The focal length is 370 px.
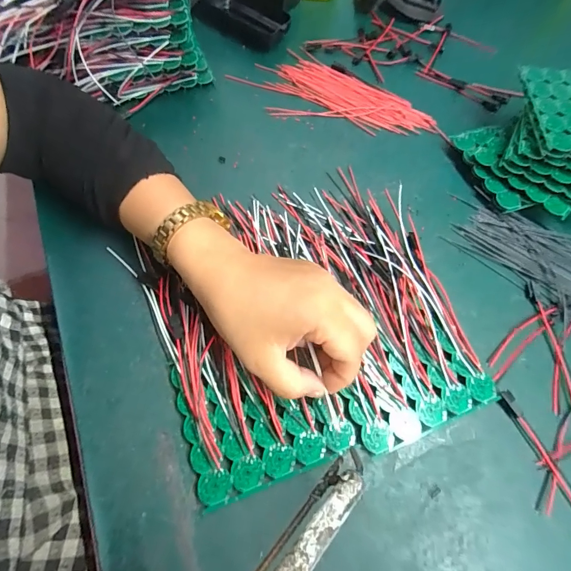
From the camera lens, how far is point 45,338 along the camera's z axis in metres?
0.355

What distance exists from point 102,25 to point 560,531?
21.16 inches

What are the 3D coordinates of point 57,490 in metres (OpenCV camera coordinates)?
(-0.167, 0.147, 0.281)

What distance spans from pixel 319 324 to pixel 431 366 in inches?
4.66

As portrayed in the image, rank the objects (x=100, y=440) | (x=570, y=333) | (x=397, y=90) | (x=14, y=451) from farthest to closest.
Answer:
(x=397, y=90)
(x=570, y=333)
(x=100, y=440)
(x=14, y=451)

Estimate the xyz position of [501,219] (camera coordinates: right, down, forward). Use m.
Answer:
(0.199, -0.064, 0.353)

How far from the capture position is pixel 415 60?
0.437m

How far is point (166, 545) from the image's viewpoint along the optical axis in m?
0.243

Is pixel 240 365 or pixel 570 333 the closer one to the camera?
pixel 240 365

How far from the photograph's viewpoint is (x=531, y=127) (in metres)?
0.340

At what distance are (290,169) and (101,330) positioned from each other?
227 millimetres

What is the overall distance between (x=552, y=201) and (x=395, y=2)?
0.345 meters

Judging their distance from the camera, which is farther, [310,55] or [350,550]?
[310,55]

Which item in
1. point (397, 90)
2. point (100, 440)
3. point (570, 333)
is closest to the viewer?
point (100, 440)

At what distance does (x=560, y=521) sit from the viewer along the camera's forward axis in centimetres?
26.9

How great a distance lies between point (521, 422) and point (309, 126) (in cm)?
32.0

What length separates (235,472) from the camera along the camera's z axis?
0.253m

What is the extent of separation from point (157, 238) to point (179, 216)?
21mm

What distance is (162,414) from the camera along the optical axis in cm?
27.0

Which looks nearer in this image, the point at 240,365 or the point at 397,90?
the point at 240,365

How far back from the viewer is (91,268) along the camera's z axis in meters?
0.308

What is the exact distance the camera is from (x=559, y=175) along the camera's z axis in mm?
334

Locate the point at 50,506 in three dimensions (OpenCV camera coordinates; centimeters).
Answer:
(-16.4, 15.1, 26.9)
